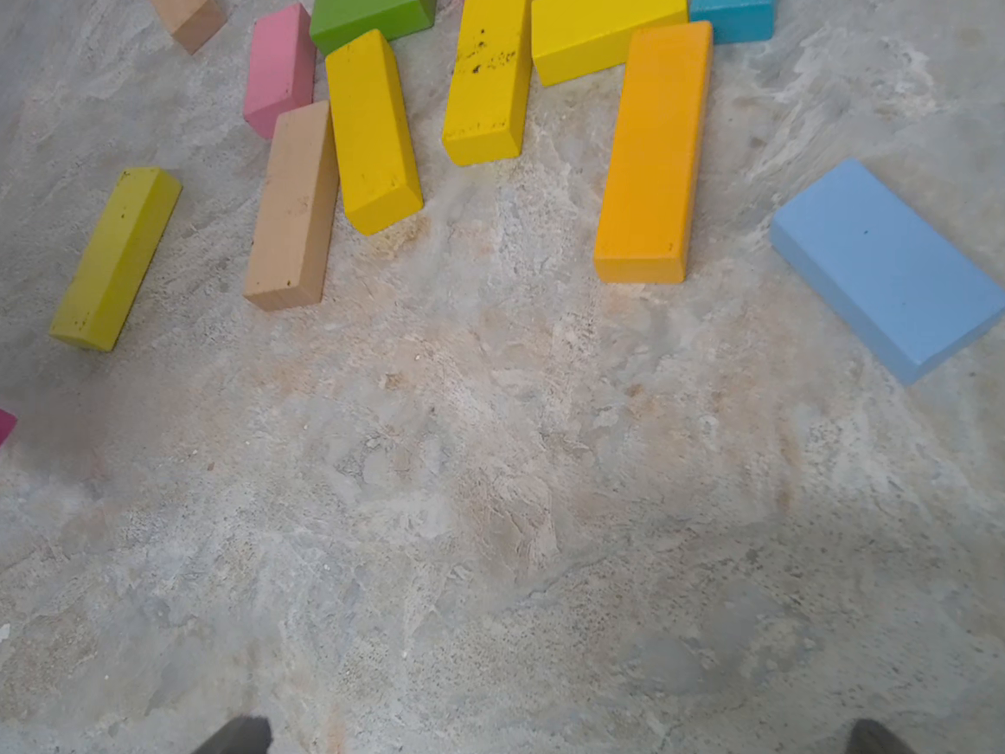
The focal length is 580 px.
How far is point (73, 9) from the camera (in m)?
0.419
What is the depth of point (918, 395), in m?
0.166
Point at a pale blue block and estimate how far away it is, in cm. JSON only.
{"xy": [892, 269], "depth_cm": 16.3}
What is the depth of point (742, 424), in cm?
17.9
